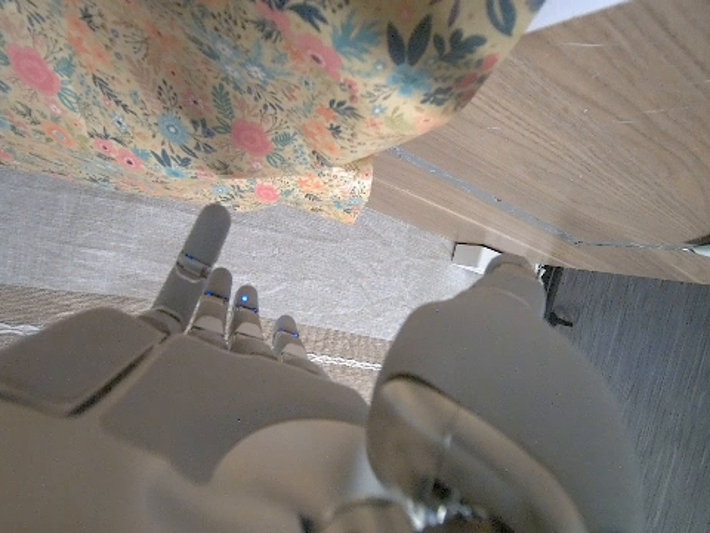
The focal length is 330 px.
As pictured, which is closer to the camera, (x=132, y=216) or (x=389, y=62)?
(x=389, y=62)

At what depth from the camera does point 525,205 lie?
16.12 inches

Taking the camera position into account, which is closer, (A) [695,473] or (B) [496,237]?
(B) [496,237]

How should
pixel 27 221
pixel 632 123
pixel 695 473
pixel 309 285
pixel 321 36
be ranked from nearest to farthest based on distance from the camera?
pixel 321 36, pixel 632 123, pixel 27 221, pixel 309 285, pixel 695 473

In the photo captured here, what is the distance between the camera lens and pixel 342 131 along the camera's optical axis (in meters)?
0.143

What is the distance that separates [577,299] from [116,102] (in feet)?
7.317

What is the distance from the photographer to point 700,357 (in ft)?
5.209

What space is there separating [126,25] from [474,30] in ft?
0.479

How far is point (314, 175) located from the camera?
26.6 centimetres

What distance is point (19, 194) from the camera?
383 millimetres

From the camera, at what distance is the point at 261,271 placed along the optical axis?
546 mm

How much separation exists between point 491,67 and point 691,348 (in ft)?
6.927

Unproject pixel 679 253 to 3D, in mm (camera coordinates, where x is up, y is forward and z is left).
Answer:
(13, 445, -386)

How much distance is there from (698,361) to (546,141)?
193.4 centimetres

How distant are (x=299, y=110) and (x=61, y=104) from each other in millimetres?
151

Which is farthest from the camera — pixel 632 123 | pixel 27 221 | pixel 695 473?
pixel 695 473

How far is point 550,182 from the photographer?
0.329 meters

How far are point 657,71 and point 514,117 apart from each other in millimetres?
73

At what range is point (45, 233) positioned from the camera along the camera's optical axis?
0.398 m

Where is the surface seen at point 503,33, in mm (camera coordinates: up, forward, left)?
(52, 86, -35)

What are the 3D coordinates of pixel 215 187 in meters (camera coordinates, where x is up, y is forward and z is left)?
(0.065, 0.283, 0.125)

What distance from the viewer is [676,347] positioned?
1.639 m

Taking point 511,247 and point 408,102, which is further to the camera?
point 511,247
